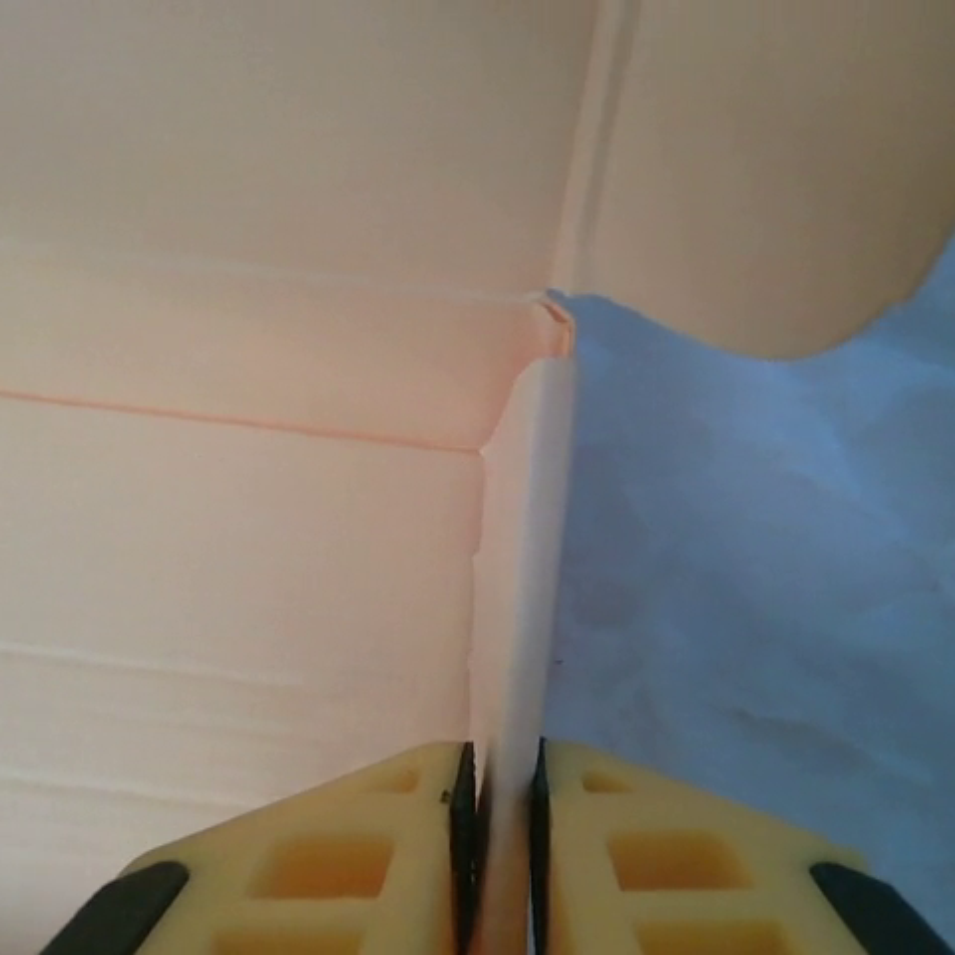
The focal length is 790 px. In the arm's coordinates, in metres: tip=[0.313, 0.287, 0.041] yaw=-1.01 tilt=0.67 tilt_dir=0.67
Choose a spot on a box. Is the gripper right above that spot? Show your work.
Box: at (255, 486)
Going straight down, the gripper lands at: (503, 781)
Gap right in the picture ≈ -0.045 m
Gap up in the picture ≈ 0.043 m
Picture right, in the arm's axes = (cos(yaw), sin(yaw)) = (cos(-1.01), sin(-1.01)) = (0.532, -0.847)
Picture up, in the arm's axes = (-sin(yaw), cos(yaw)) = (0.847, 0.532)
Move = gap right × picture right + gap up × picture up = -0.045 × (0.532, -0.847) + 0.043 × (0.847, 0.532) = (0.012, 0.061) m
Goal = tip + move = (0.313, 0.287) + (0.012, 0.061) = (0.325, 0.348) m
Distance to move = √(0.012² + 0.061²) = 0.062 m
Lined up (within 0.02 m)? 0.062 ≥ 0.02, so no
